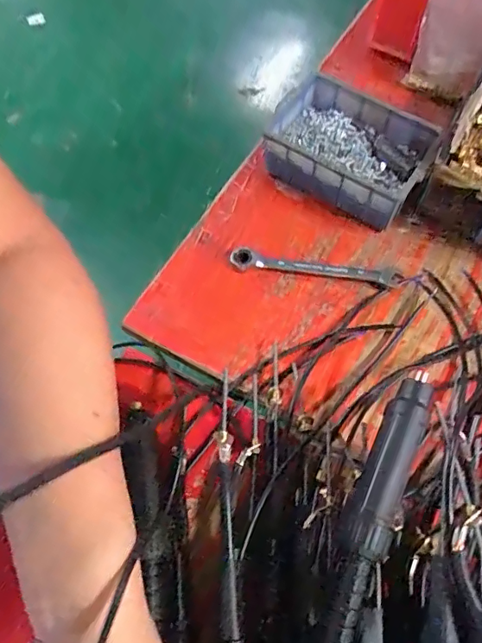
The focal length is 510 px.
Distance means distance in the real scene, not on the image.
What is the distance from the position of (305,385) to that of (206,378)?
82 millimetres

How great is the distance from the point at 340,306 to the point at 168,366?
15.9 cm

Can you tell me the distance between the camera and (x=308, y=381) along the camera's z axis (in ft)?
1.341

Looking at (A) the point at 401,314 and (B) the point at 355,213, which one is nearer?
(A) the point at 401,314

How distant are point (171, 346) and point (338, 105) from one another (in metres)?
0.291

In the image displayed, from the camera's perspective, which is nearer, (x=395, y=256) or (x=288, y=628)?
(x=288, y=628)

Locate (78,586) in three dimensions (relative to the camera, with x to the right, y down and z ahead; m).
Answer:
(-0.077, 0.126, 0.233)

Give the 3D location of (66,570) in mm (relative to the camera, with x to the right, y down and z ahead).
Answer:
(-85, 122, 241)

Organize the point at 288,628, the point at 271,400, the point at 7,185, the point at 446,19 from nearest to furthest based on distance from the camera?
the point at 288,628
the point at 7,185
the point at 271,400
the point at 446,19

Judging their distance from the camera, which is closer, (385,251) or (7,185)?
(7,185)

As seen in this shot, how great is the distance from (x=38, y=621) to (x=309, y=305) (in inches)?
12.16

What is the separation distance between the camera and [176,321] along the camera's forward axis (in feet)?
1.461

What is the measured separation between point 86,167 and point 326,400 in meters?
1.670

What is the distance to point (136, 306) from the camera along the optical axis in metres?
0.449

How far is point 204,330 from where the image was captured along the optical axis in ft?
1.448

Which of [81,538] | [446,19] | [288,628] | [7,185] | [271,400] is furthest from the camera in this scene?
[446,19]

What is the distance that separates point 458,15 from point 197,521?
549 mm

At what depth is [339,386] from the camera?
1.333ft

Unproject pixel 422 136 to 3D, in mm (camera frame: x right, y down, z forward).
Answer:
(167, -167, 472)

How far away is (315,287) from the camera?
0.456 meters

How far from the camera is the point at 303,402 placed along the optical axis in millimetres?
402

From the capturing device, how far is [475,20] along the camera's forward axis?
530 millimetres

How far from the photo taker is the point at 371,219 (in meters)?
0.477
